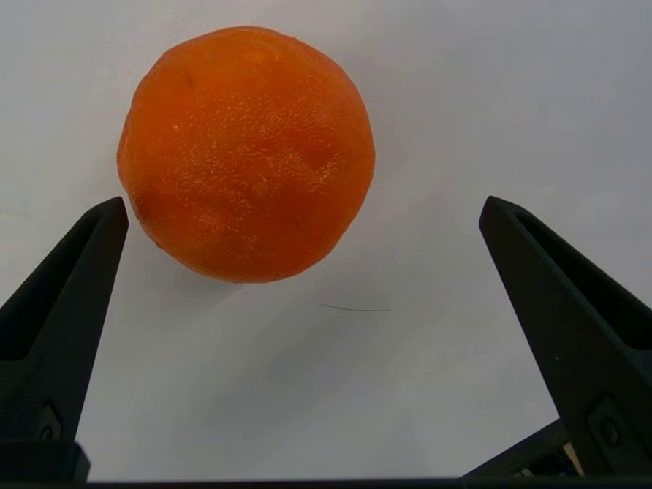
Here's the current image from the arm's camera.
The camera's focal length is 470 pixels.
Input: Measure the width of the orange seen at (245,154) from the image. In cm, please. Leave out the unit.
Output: 6.6
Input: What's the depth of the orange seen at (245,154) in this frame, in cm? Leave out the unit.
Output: 11.1
